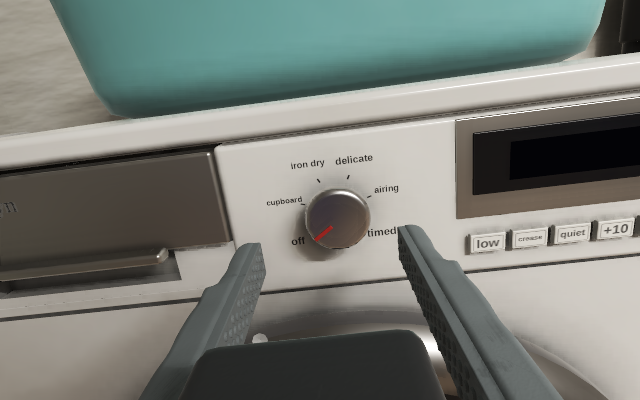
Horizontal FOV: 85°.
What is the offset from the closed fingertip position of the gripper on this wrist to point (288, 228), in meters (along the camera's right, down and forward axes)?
(-0.026, -0.005, 0.068)

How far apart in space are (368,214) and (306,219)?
0.037 m

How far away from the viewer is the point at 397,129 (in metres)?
0.214

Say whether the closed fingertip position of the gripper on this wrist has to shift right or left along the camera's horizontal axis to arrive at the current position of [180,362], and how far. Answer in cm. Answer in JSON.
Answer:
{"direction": "left", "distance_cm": 4.2}

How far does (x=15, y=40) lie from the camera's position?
84.6 cm

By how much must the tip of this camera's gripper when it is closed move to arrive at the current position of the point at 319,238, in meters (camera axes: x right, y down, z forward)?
(-0.005, -0.001, 0.044)

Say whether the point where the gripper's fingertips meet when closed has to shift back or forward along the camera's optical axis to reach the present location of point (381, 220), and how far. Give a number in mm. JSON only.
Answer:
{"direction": "forward", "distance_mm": 65}

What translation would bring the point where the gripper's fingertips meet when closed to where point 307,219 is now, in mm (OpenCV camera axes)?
(-12, -12, 42)

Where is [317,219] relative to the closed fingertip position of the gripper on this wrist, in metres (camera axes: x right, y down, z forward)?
(-0.006, -0.012, 0.041)

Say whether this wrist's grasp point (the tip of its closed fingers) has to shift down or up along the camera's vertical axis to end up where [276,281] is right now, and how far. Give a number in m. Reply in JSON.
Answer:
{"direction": "down", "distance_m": 0.034}

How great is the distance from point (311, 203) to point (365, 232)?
3.7 centimetres

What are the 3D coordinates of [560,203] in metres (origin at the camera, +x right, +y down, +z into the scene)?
(0.155, 0.002, 0.225)

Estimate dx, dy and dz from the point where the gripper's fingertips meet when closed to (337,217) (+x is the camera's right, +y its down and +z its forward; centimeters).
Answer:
(0.6, -1.4, 4.1)

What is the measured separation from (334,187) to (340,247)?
0.037 metres

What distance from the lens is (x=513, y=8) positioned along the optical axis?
0.895ft

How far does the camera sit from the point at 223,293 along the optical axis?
0.405 feet

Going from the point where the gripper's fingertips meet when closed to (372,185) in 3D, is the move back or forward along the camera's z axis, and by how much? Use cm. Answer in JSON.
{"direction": "forward", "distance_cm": 5.8}

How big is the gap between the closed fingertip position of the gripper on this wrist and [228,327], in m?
0.068

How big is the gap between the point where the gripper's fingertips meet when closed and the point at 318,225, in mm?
44

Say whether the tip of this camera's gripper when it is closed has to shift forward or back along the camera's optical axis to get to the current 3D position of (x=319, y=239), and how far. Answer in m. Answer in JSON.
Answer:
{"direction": "forward", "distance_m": 0.044}
